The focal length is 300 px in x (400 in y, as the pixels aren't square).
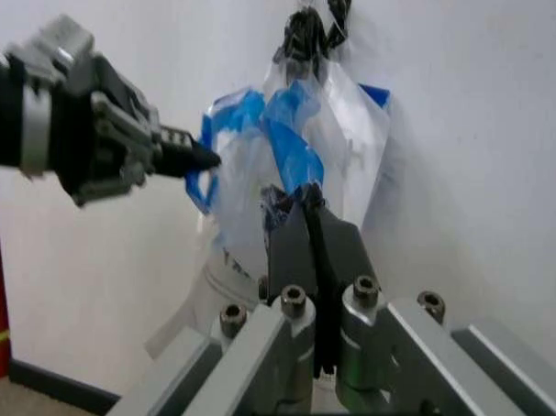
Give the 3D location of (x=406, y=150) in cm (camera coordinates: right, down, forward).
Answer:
(19.0, -6.4, 44.1)

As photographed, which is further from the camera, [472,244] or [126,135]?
[472,244]

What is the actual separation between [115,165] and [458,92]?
0.431 metres

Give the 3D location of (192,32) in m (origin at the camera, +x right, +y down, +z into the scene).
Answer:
(-0.153, -0.233, 0.528)

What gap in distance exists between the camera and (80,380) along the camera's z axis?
70.1 centimetres

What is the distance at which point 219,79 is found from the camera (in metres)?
0.520

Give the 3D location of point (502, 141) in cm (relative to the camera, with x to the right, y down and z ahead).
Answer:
(30.5, -6.8, 40.5)

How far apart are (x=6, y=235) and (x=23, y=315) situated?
6.29 inches

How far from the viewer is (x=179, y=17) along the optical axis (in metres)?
0.533

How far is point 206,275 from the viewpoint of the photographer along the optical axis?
50.5 cm

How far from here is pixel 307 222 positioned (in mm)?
127

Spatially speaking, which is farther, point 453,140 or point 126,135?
point 453,140

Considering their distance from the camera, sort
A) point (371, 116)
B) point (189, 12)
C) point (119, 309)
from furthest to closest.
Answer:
point (119, 309) → point (189, 12) → point (371, 116)

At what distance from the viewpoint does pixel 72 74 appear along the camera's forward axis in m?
0.196

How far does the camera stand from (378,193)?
0.458m

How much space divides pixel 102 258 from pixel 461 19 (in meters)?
0.732

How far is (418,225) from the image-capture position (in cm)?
44.5

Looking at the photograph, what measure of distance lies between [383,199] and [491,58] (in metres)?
0.196

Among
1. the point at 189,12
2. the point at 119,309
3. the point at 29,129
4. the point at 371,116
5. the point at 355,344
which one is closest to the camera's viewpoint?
the point at 355,344

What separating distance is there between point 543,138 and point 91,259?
825mm

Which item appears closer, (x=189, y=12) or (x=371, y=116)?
(x=371, y=116)

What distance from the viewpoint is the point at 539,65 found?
38.6 centimetres

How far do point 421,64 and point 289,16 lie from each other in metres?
0.206
